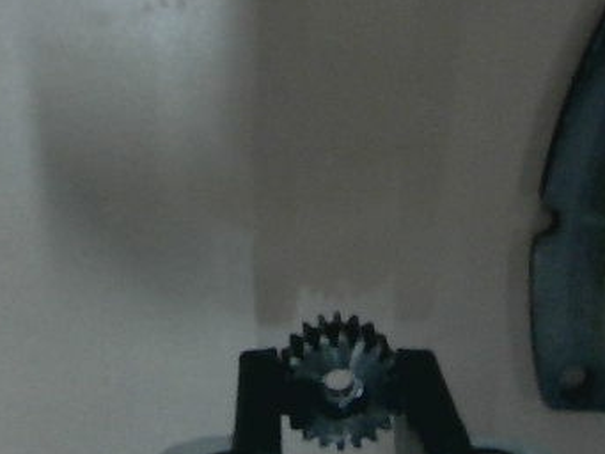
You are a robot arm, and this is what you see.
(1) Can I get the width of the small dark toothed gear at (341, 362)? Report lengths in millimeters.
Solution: 19 mm
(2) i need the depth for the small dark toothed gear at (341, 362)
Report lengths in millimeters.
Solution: 150 mm
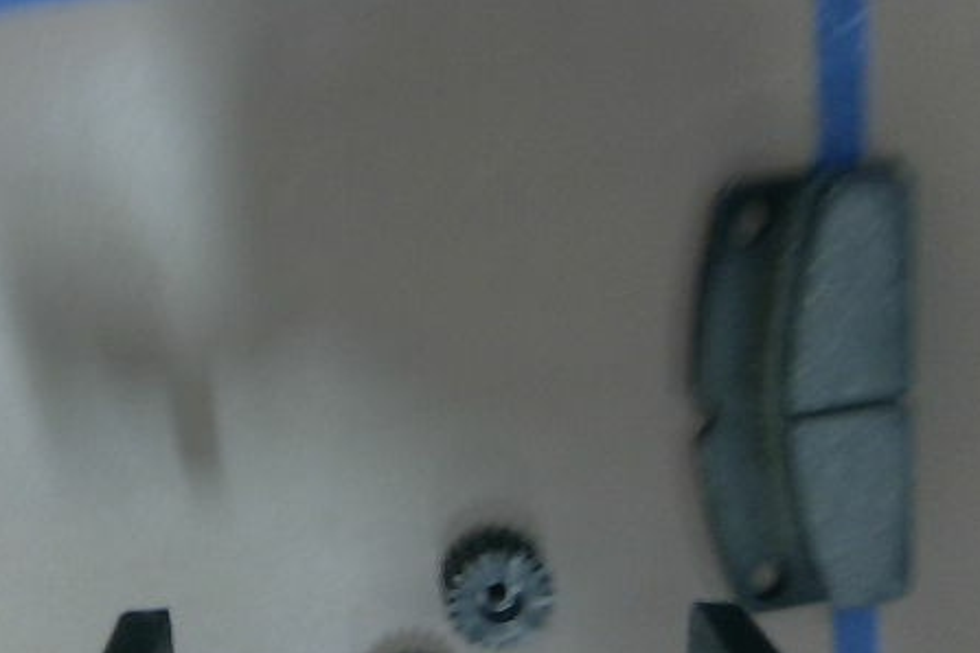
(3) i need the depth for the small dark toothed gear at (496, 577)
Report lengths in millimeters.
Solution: 201 mm
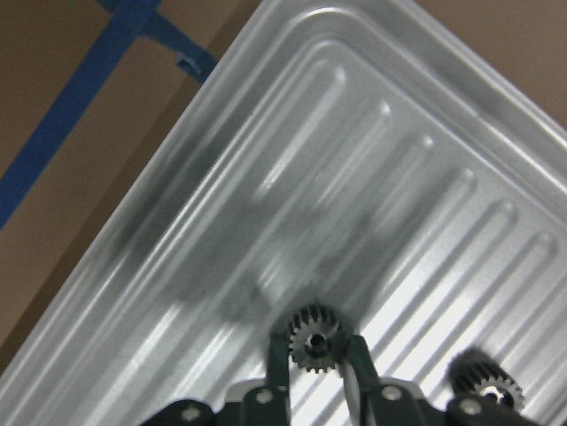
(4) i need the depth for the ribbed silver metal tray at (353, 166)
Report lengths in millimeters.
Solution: 147 mm
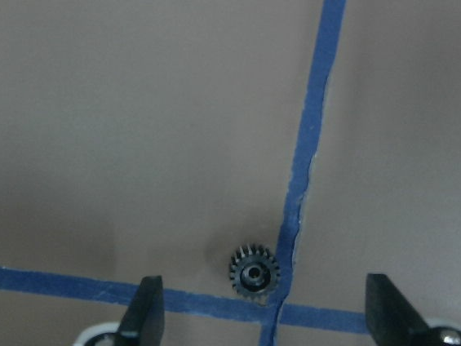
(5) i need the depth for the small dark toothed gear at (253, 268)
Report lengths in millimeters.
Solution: 168 mm
